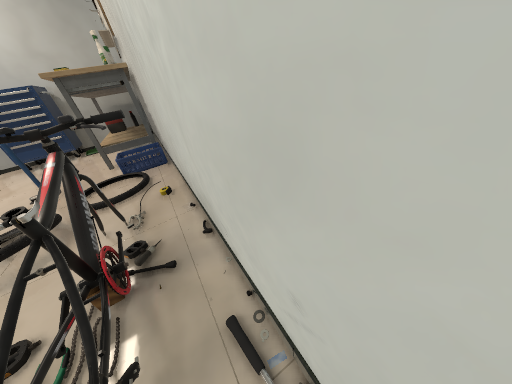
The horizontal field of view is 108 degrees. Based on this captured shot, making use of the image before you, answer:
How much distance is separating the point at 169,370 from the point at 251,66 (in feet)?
2.166

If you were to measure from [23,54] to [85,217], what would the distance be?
11.937 feet

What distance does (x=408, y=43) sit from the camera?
2.63 inches

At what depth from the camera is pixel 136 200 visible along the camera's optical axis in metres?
1.290

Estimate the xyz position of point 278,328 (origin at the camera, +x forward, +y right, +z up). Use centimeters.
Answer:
(45.8, 5.5, -33.5)

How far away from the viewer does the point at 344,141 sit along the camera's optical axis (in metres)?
0.105

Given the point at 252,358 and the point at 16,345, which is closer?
the point at 252,358

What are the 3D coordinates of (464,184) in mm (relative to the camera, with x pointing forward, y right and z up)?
(69, 77, 3)

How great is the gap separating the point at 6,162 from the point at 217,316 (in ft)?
14.168

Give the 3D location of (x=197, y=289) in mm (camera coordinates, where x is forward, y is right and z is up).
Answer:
(637, -199, -332)

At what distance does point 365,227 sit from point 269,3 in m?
0.147

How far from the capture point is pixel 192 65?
26.8 centimetres

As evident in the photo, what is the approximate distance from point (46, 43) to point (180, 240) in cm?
379.7

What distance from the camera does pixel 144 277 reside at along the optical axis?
71.8 cm

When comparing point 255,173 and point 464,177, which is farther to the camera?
point 255,173

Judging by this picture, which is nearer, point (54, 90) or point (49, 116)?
point (49, 116)

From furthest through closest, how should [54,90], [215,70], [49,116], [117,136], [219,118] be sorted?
[54,90] → [49,116] → [117,136] → [219,118] → [215,70]

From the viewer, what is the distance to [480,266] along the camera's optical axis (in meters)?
0.075

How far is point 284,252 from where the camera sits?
0.250 metres

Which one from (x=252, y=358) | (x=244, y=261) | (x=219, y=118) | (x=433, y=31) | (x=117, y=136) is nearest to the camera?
(x=433, y=31)

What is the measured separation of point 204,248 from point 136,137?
1888 millimetres

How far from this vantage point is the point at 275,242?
0.866ft

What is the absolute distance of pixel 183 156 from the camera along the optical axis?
0.837 metres
